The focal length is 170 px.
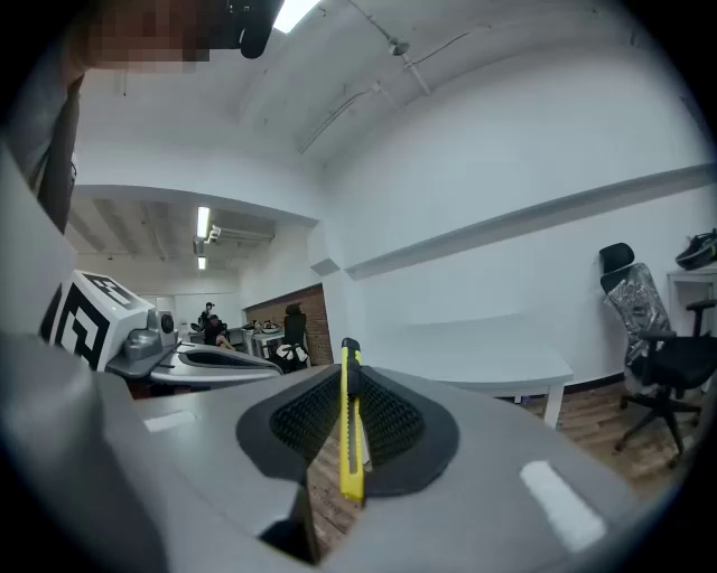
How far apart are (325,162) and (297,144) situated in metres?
0.477

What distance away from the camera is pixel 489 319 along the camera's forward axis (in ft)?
3.696

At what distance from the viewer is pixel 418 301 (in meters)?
1.545

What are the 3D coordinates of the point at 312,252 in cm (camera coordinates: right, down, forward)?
(-58.9, -40.5, 211.8)

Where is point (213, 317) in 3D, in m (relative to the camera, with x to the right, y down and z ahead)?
(-3.630, 0.848, 3.456)

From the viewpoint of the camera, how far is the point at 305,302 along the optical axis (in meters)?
2.913

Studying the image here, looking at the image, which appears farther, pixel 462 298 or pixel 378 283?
pixel 378 283

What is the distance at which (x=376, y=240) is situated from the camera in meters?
1.667

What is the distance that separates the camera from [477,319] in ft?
3.894

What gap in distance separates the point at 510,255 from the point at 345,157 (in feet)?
7.139

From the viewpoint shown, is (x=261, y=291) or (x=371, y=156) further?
(x=261, y=291)

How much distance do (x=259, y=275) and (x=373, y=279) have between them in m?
3.702

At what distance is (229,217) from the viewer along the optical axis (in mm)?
3050

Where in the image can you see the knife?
(350,437)

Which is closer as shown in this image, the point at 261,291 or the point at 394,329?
the point at 394,329

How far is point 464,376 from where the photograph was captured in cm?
123.5

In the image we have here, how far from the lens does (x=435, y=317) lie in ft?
4.698

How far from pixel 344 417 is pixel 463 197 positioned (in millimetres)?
1514
